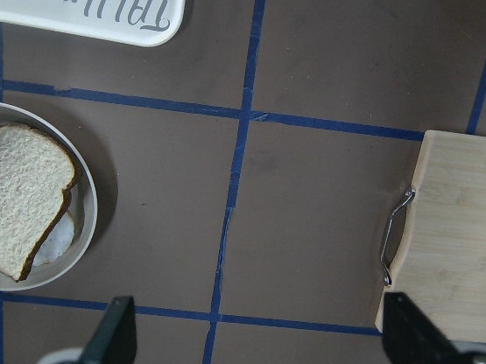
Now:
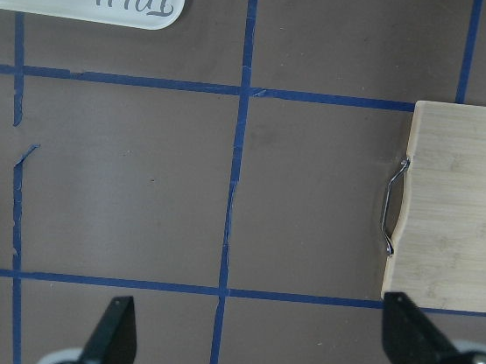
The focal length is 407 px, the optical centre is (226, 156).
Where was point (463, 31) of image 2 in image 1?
[481, 59]
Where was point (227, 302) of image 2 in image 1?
[218, 327]
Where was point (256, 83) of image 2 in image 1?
[257, 106]
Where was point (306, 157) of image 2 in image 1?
[307, 185]
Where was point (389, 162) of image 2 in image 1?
[392, 192]
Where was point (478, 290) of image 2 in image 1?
[473, 321]
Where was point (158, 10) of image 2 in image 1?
[154, 24]
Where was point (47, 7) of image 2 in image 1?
[29, 16]
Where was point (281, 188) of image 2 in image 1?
[279, 216]
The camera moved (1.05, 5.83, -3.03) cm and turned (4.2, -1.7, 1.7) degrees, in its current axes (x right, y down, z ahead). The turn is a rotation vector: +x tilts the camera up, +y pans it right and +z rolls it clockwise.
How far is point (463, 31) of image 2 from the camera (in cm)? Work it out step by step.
Match in image 1: (481, 59)
Lens distortion: small
Without the rotation = (481, 59) rotated by (-4.2, 1.7, -1.7) degrees = (491, 81)
Parallax in y = 81 - 31 = 50 px
Pixels from centre = 81 - 156 = -75 px
Depth = (focal length * move down - pixels from centre * move ahead) / parallax = (407 * 5.83 - (-75) * (-3.03)) / 50 = (2372.81 - 227.25) / 50 = 2145.56 / 50 = 42.9 cm
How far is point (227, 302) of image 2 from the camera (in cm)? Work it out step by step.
Match in image 1: (218, 327)
Lens distortion: small
Without the rotation = (218, 327) rotated by (-4.2, 1.7, -1.7) degrees = (236, 363)
Parallax in y = 363 - 302 = 61 px
Pixels from centre = 363 - 156 = 207 px
Depth = (focal length * move down - pixels from centre * move ahead) / parallax = (407 * 5.83 - 207 * (-3.03)) / 61 = (2372.81 - (-627.21)) / 61 = 3000.02 / 61 = 49.2 cm
